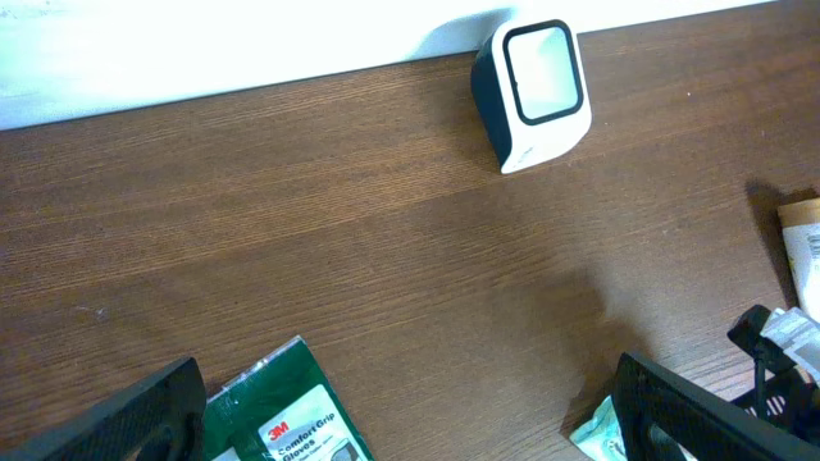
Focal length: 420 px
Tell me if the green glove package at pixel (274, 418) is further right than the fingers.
No
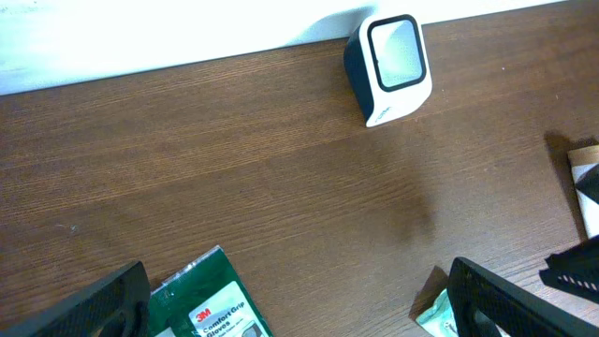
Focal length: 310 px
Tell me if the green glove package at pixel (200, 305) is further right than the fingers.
No
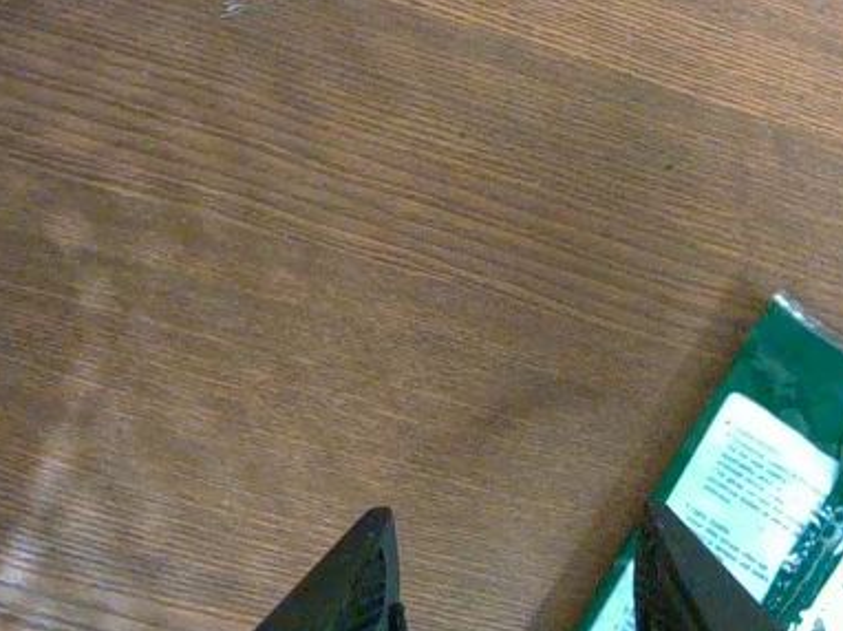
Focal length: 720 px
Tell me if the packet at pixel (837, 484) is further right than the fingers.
Yes
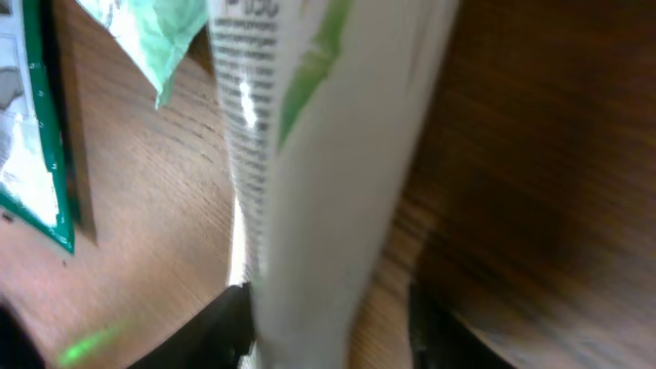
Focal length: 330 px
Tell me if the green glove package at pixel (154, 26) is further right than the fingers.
No
